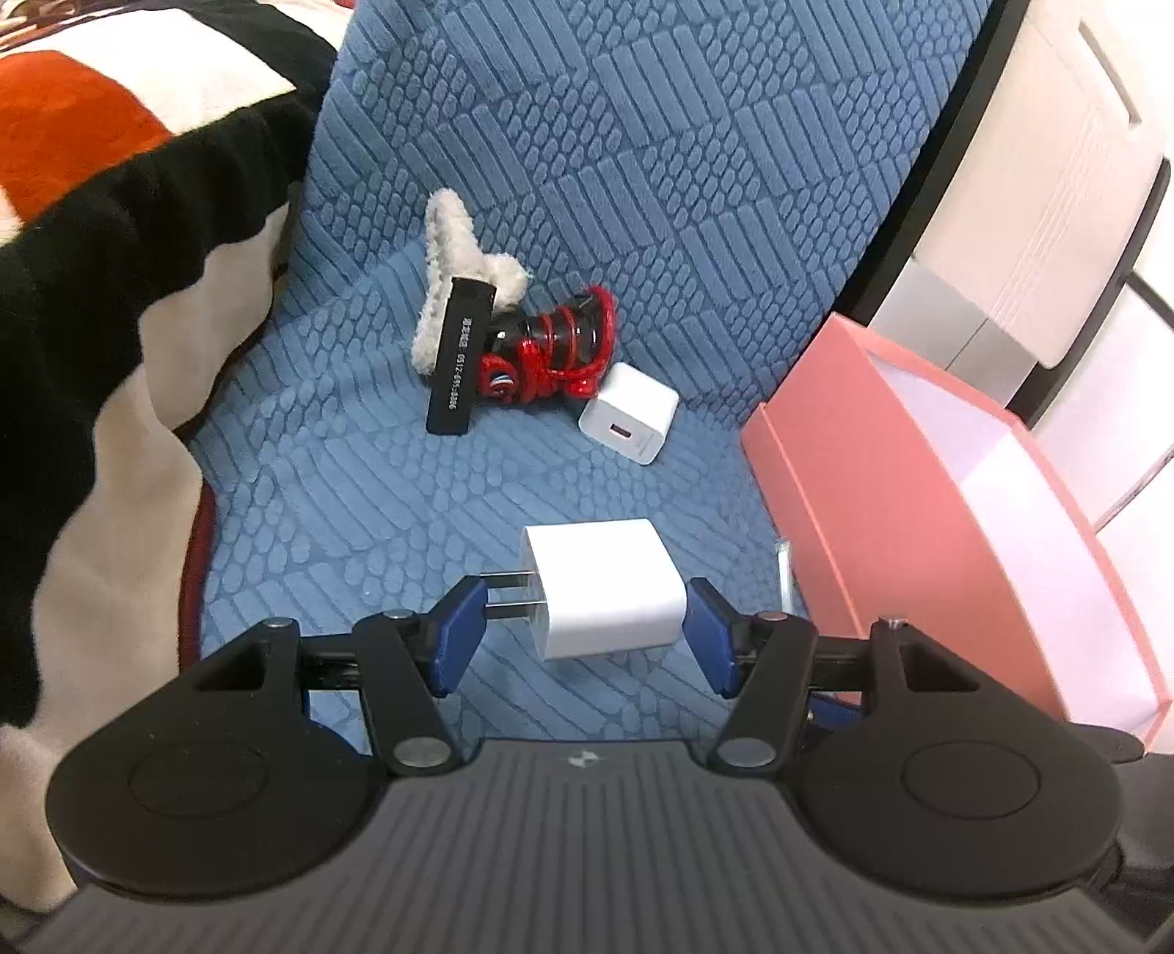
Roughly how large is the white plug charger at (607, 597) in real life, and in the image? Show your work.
Physical size ≈ 4.0 cm
Edges: (598, 522), (615, 652)
Size in the image = √((615 − 598)² + (652 − 522)²) = 131 px
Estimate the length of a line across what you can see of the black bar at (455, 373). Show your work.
Physical size ≈ 8.5 cm
Edges: (444, 435), (474, 279)
Size in the image = √((474 − 444)² + (435 − 279)²) = 159 px
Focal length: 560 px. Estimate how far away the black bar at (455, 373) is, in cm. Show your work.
Depth = focal length × physical size ÷ size in the image = 560 × 8.5 ÷ 159 = 29.9 cm
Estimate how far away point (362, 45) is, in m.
0.219
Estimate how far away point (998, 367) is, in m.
0.616
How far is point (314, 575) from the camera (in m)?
0.209
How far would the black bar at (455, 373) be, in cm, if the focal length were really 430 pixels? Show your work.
Depth = focal length × physical size ÷ size in the image = 430 × 8.5 ÷ 159 = 23.0 cm
